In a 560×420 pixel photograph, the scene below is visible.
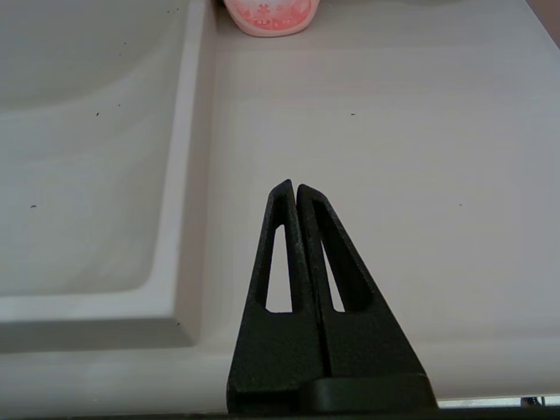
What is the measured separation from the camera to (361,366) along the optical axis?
69 mm

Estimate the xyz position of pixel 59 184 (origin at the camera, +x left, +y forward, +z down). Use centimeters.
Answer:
(22.3, 37.2, -2.6)

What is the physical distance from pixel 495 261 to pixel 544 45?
271mm

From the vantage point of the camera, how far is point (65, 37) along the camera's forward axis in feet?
1.259

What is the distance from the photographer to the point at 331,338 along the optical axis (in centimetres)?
7.4

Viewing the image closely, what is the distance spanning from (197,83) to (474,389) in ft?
0.989

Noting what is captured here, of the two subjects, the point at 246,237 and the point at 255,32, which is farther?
the point at 255,32

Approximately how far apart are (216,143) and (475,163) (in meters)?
0.227

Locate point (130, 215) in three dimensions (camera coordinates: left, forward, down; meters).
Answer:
(0.132, 0.327, 0.005)

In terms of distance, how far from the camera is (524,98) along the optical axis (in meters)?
0.359

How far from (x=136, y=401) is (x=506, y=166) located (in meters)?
0.337

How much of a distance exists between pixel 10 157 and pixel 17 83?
3.39 inches

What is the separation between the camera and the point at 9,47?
38.8cm

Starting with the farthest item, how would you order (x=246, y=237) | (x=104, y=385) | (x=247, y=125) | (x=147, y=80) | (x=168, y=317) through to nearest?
1. (x=147, y=80)
2. (x=247, y=125)
3. (x=246, y=237)
4. (x=104, y=385)
5. (x=168, y=317)

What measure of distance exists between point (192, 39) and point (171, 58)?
0.058 m

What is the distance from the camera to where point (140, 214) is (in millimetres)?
322

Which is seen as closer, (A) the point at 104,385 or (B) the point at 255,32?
(A) the point at 104,385

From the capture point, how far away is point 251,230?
0.296 metres

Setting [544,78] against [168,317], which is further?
[544,78]

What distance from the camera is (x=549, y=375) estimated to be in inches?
9.29

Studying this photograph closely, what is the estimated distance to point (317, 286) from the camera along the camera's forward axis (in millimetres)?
87

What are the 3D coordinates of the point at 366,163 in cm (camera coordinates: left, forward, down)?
(-7.5, 32.6, -4.0)

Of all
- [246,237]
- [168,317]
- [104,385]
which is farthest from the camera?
[246,237]
